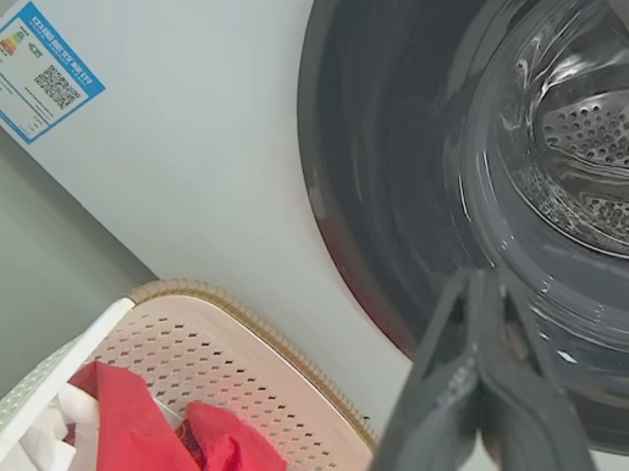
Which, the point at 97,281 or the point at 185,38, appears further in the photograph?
the point at 97,281

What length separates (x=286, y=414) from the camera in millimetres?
523

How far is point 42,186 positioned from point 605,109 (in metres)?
0.47

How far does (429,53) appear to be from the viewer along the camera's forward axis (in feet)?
1.12

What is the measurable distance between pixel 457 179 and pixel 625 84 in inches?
4.98

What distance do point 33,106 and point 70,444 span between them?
0.24m

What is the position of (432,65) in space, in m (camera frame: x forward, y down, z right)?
(0.347, -0.100, 0.069)

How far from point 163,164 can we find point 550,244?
295 mm

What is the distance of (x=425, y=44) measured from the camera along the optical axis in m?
0.34

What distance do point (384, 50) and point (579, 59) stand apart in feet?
0.41

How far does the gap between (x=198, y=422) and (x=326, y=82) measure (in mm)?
311

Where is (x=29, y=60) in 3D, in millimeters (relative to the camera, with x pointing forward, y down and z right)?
(473, -120, -190)

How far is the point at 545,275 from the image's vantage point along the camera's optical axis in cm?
43.8

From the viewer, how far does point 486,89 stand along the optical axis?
36.3 centimetres

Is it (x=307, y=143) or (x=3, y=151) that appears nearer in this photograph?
(x=307, y=143)

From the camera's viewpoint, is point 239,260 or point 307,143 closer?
point 307,143

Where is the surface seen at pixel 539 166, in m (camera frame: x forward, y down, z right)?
(0.404, -0.050, 0.158)

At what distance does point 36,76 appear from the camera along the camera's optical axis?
47.8 cm

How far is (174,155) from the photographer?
0.47 m

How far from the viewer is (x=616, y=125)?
372 mm

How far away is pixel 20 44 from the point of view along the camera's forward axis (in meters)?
0.47
